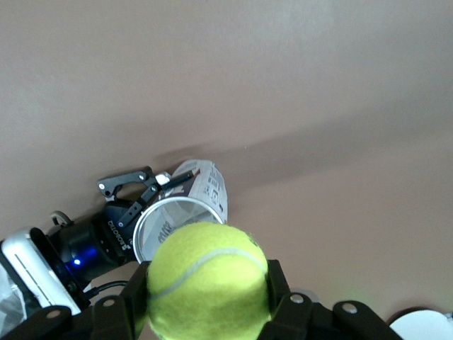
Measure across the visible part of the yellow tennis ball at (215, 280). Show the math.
Real span ≈ 5.8 cm
Endpoints: (148, 280), (265, 280)
Span in pixels = 265 − 148 = 117 px
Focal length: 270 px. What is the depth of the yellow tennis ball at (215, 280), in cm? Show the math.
Depth = focal length × real span ÷ span in pixels = 270 × 5.8 ÷ 117 = 13.4 cm
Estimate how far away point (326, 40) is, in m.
0.363
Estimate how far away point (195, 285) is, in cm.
12.1
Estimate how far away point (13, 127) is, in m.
0.370
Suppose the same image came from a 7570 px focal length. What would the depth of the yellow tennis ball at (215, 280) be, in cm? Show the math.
Depth = focal length × real span ÷ span in pixels = 7570 × 5.8 ÷ 117 = 375.3 cm
